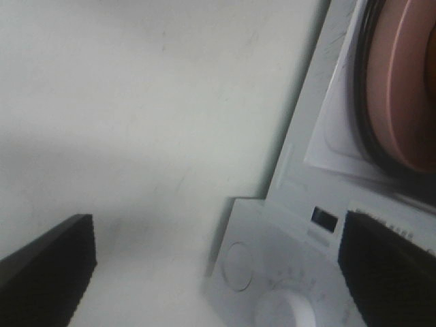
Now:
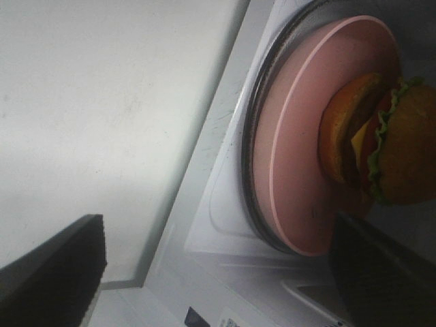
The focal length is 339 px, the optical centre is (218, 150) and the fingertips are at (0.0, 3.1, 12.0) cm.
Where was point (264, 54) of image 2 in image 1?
out of view
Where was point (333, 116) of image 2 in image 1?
out of view
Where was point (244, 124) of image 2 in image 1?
[355, 46]
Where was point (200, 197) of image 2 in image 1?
[317, 115]
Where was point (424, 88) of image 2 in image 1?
out of view
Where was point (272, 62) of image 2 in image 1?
out of view
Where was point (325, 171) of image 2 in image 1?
[431, 94]
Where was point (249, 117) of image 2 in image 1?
[361, 38]
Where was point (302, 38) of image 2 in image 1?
out of view
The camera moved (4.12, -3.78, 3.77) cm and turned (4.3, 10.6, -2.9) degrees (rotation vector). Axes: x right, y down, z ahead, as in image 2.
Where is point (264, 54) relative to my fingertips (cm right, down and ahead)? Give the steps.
In image 1: out of view, so can't triangulate
Depth ≈ 26.0 cm
Right of the camera = (x − centre x) × depth ÷ focal length = (264 − 218) × 26.0 ÷ 339 = 3.5 cm
Down from the camera = (y − centre y) × depth ÷ focal length = (54 − 150) × 26.0 ÷ 339 = -7.4 cm
From the fingertips = (right, down, depth) − fingertips = (3.5, -7.4, 26.0) − (0.0, 3.1, 12.0) = (3.5, -10.5, 14.0) cm
If I closed now, would that point be between the fingertips? no
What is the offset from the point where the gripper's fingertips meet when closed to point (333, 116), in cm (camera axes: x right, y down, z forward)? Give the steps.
In image 1: out of view, so can't triangulate
Depth ≈ 30.1 cm
Right of the camera = (x − centre x) × depth ÷ focal length = (333 − 218) × 30.1 ÷ 339 = 10.2 cm
Down from the camera = (y − centre y) × depth ÷ focal length = (116 − 150) × 30.1 ÷ 339 = -3.0 cm
From the fingertips = (right, down, depth) − fingertips = (10.2, -3.0, 30.1) − (0.0, 3.1, 12.0) = (10.2, -6.1, 18.1) cm
If I closed now, would that point be between the fingertips? no
